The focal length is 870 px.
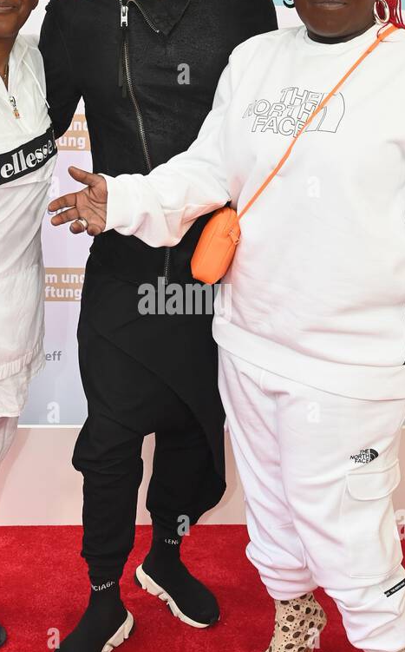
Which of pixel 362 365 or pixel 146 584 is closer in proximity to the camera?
pixel 362 365

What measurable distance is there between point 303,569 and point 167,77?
3.73ft

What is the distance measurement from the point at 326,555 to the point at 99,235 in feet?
2.87

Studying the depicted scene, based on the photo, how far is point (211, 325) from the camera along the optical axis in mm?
2046

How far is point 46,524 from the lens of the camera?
9.57ft

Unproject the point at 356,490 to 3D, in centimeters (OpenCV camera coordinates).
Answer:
(31, 33, 174)

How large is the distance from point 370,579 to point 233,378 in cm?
50

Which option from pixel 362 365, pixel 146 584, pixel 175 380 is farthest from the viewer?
pixel 146 584

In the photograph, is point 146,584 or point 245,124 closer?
point 245,124

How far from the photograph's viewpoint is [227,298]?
189 centimetres

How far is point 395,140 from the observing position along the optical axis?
157cm

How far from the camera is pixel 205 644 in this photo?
7.57 ft

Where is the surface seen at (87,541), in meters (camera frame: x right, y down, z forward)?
(-0.28, 0.52, 2.11)

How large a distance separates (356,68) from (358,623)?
3.69ft

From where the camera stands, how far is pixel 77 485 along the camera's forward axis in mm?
2887

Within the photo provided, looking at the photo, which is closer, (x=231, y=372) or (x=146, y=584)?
(x=231, y=372)

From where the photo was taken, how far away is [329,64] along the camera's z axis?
165cm

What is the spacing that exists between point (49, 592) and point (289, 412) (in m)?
1.16

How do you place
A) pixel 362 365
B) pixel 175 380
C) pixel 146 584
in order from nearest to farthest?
pixel 362 365, pixel 175 380, pixel 146 584

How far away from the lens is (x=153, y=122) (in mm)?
1894

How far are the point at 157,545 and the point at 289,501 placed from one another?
722 mm

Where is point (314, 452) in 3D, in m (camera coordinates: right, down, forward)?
(0.22, 0.25, 1.74)

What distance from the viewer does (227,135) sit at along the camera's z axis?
1.78m
